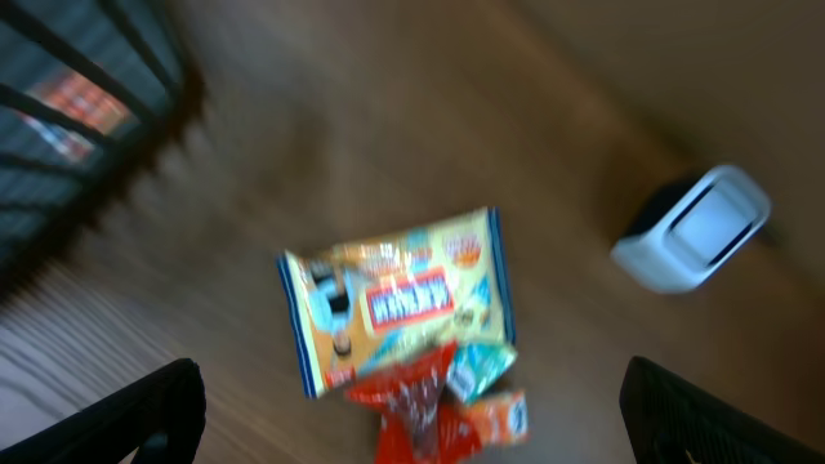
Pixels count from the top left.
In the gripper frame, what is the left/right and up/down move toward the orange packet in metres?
Lining up the fingers on the orange packet means moving them 0.087 m to the right and 0.289 m down.
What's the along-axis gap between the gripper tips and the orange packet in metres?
The forward offset of the orange packet from the gripper's fingertips along the approach axis is 0.237 m.
